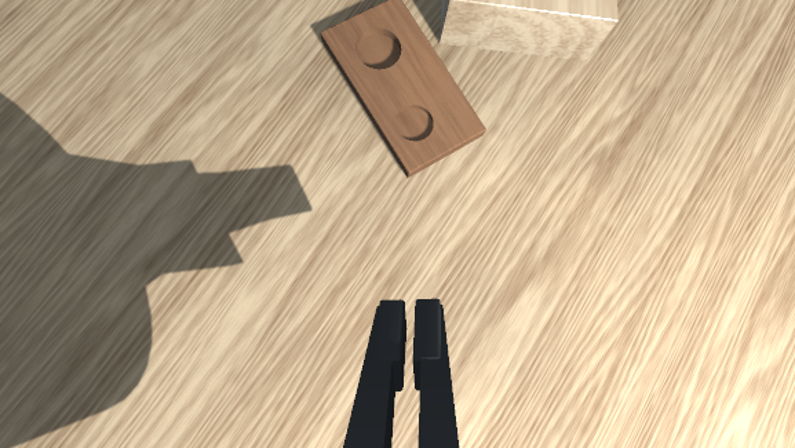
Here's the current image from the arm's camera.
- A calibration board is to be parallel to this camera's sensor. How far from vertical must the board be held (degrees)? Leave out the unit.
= 79
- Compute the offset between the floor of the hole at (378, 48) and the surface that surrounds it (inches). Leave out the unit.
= 0.2
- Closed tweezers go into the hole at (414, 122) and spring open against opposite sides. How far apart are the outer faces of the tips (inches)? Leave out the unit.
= 0.7
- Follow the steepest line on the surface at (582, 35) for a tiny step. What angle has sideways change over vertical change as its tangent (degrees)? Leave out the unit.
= 0
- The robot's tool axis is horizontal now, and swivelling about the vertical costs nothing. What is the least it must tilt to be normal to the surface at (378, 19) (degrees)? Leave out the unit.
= 90
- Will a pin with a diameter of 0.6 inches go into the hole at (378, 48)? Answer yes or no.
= Yes.
